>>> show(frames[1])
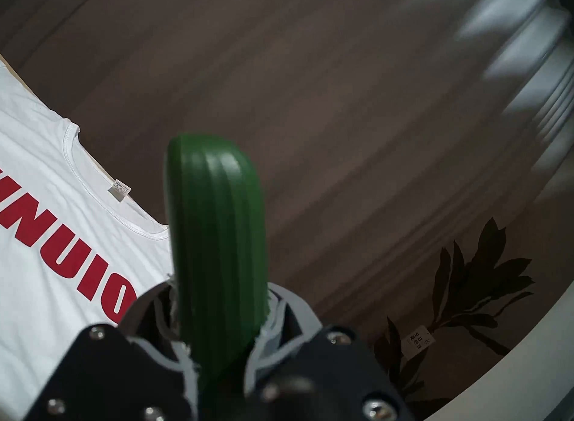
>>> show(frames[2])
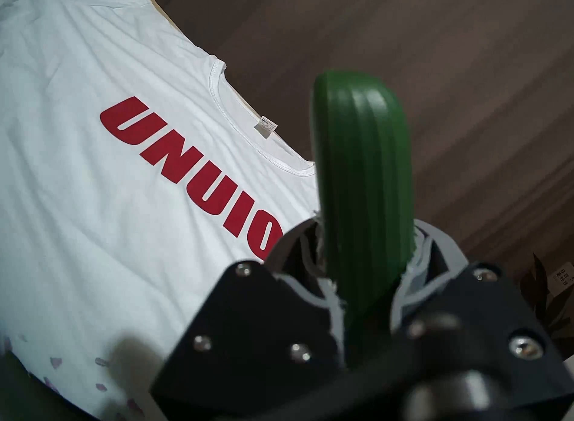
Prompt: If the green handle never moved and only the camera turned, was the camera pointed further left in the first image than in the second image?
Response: no

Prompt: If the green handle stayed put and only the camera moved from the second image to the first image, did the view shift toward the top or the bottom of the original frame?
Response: the top

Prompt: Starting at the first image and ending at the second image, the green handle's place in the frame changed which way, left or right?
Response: right

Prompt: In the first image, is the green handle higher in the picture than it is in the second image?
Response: no

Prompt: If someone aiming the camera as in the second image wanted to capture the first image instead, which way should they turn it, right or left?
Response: right

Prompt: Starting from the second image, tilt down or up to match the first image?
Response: up

